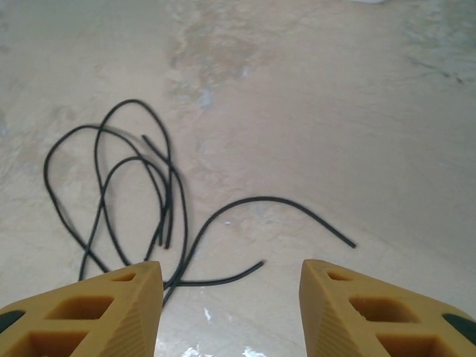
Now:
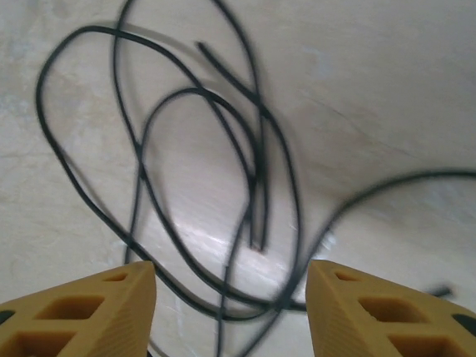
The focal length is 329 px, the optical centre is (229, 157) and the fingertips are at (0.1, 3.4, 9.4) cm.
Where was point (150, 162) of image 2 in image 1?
[108, 199]
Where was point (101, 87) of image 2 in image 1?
[86, 158]
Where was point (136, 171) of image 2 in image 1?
[98, 205]
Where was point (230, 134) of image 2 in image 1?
[154, 182]
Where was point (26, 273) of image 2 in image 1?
[8, 282]
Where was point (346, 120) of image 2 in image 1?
[213, 174]
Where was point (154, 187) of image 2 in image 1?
[108, 214]
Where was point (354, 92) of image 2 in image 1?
[217, 160]
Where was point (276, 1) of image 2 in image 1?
[182, 117]
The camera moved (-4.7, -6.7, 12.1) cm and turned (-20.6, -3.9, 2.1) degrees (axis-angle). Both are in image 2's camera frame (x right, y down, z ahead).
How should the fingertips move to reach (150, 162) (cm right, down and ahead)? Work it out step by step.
In image 1: (108, 199)
Lens distortion: small
Corrected for the turn = (108, 199) rotated by (20.6, 3.9, -2.1) degrees = (131, 84)
Disparity in y = 84 - 162 = -78 px
Pixels from centre = 84 - 157 = -73 px
Depth = (focal length · move down - pixels from centre · move ahead) / disparity = (329 · (-6.7) - (-73) · 12.1) / (-78) = (-2204.3 - (-883.3)) / (-78) = -1321 / (-78) = 16.9 cm
Right of the camera = (x - centre x) · depth / focal length = (150 - 229) · 16.9 / 329 = -4.1 cm
Down from the camera = (y - centre y) · depth / focal length = (162 - 157) · 16.9 / 329 = 0.3 cm
Offset = (right, down, depth) - fingertips = (-4.1, 0.3, 16.9) - (0.1, 3.4, 9.4) = (-4.2, -3.1, 7.5) cm
Between the fingers? no
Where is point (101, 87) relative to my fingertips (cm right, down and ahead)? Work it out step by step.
In image 1: (86, 158)
Lens distortion: small
Corrected for the turn = (86, 158) rotated by (20.6, 3.9, -2.1) degrees = (102, 41)
Disparity in y = 41 - 87 = -46 px
Pixels from centre = 41 - 157 = -116 px
Depth = (focal length · move down - pixels from centre · move ahead) / disparity = (329 · (-6.7) - (-116) · 12.1) / (-46) = (-2204.3 - (-1403.6)) / (-46) = -800.7 / (-46) = 17.4 cm
Right of the camera = (x - centre x) · depth / focal length = (101 - 229) · 17.4 / 329 = -6.8 cm
Down from the camera = (y - centre y) · depth / focal length = (87 - 157) · 17.4 / 329 = -3.7 cm
Offset = (right, down, depth) - fingertips = (-6.8, -3.7, 17.4) - (0.1, 3.4, 9.4) = (-6.9, -7.1, 8.0) cm
Between the fingers? no
